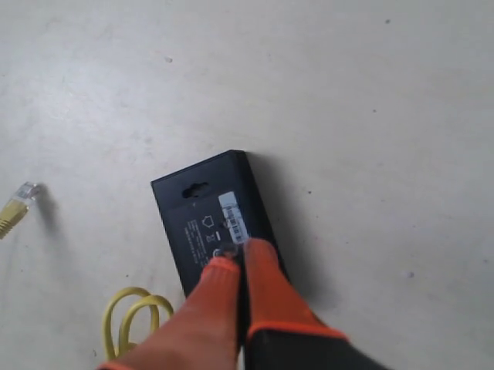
How far left/right must the TCP travel to sit in line with the yellow plug located at [14, 211]? Left by 14.9 cm
From the tips of the fingers, how far forward along the approach axis is the yellow plug located at [14, 211]? 12.5 cm
